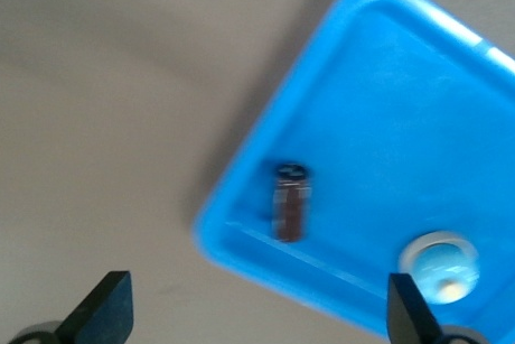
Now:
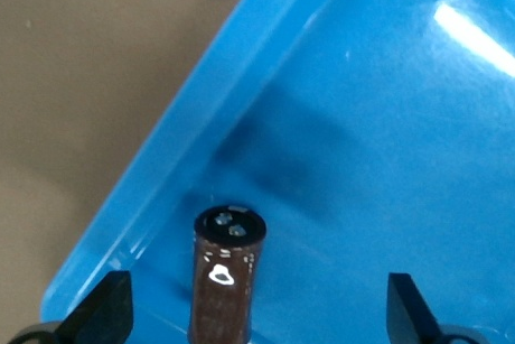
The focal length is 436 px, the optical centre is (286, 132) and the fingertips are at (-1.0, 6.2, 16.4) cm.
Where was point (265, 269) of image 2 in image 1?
[311, 193]
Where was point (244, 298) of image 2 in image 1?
[302, 209]
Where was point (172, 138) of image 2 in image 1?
[257, 134]
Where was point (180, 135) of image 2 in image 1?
[261, 132]
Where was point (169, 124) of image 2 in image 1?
[255, 129]
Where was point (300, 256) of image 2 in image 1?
[326, 186]
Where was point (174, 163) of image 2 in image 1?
[257, 146]
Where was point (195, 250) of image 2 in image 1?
[274, 186]
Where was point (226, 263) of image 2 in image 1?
[293, 190]
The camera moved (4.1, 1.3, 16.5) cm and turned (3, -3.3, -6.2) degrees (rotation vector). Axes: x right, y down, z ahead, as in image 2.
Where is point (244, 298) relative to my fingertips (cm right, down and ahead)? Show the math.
In image 1: (302, 209)
Lens distortion: small
Without the rotation = (302, 209) rotated by (-3, 3.3, 6.2) degrees = (318, 236)
Shift in x = 318 - 244 = 74 px
Pixels from centre = 318 - 286 = 32 px
Depth = (focal length * move right - pixels from centre * move ahead) / shift = (436 * 4.1 - 32 * 16.5) / 74 = (1787.6 - 528) / 74 = 1259.6 / 74 = 17.0 cm
Right of the camera = (x - centre x) * depth / focal length = (244 - 286) * 17.0 / 436 = -1.6 cm
Down from the camera = (y - centre y) * depth / focal length = (298 - 132) * 17.0 / 436 = 6.5 cm
From the fingertips = (right, down, depth) - fingertips = (-1.6, 6.5, 17.0) - (-1.0, 6.2, 16.4) = (-0.6, 0.3, 0.6) cm
Would the fingertips close on that exact spot? maybe
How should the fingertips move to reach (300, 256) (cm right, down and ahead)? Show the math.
In image 1: (326, 186)
Lens distortion: small
Without the rotation = (326, 186) rotated by (-3, 3.3, 6.2) degrees = (344, 215)
Shift in x = 344 - 300 = 44 px
Pixels from centre = 344 - 286 = 58 px
Depth = (focal length * move right - pixels from centre * move ahead) / shift = (436 * 4.1 - 58 * 16.5) / 44 = (1787.6 - 957) / 44 = 830.6 / 44 = 18.9 cm
Right of the camera = (x - centre x) * depth / focal length = (300 - 286) * 18.9 / 436 = 0.6 cm
Down from the camera = (y - centre y) * depth / focal length = (256 - 132) * 18.9 / 436 = 5.4 cm
From the fingertips = (right, down, depth) - fingertips = (0.6, 5.4, 18.9) - (-1.0, 6.2, 16.4) = (1.6, -0.8, 2.5) cm
Would the fingertips close on that exact spot? no
